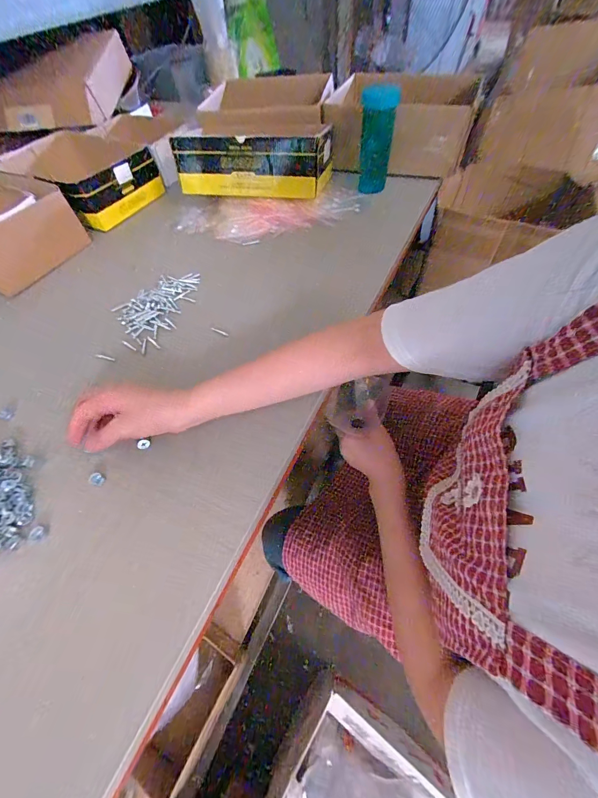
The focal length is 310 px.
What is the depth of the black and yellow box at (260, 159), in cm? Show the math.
Endpoints: (175, 166), (332, 162)
Physical size ≈ 31.7 cm
Size in pixels = sqrt((332 - 175)^2 + (166 - 162)^2) = 157 px
Distance from the camera = focal length * physical size / size in pixels = 310 * 31.7 / 157 = 62.6 cm
